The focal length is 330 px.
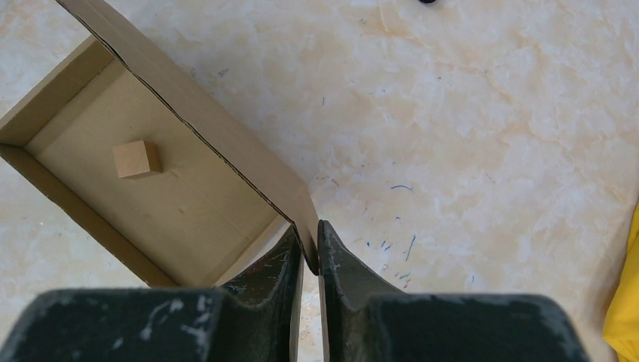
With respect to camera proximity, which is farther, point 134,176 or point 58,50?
point 58,50

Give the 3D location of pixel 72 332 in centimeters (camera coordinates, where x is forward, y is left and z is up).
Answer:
(3.0, 2.3, -1.4)

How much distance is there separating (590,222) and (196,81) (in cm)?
38.8

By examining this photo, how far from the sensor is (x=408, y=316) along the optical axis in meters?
0.03

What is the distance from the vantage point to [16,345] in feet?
0.10

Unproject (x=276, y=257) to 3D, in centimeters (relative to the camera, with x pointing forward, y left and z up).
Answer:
(9.9, 1.3, -2.3)

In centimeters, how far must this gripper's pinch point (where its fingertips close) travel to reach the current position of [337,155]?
14.9

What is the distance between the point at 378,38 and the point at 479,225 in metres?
0.20

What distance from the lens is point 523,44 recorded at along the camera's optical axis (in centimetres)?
30.9

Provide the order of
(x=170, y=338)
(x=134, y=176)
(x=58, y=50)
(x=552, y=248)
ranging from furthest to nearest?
1. (x=552, y=248)
2. (x=58, y=50)
3. (x=134, y=176)
4. (x=170, y=338)

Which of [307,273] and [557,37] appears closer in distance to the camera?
[307,273]

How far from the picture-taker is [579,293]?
30.6 centimetres

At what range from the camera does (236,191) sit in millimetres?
280

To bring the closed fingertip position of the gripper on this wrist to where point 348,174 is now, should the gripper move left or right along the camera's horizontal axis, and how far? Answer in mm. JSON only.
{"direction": "right", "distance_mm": 29}

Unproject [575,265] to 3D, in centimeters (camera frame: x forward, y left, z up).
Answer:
(30.7, -24.3, -7.9)

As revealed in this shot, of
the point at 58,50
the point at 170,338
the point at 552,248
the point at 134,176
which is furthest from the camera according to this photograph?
the point at 552,248

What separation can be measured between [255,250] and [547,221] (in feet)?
0.90

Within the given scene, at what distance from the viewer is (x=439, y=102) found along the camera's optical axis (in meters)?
0.30

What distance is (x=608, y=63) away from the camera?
1.038 ft

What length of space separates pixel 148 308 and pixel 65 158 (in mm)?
307

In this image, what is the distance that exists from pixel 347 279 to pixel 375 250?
0.701ft

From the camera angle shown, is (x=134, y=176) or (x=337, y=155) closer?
(x=134, y=176)

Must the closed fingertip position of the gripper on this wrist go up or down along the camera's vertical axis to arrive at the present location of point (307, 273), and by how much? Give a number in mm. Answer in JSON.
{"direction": "down", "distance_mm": 58}

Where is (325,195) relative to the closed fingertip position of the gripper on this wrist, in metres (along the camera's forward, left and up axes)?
(0.138, -0.009, 0.009)

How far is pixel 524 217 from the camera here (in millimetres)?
304

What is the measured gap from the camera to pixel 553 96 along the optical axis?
1.017 feet

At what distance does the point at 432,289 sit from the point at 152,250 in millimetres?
246
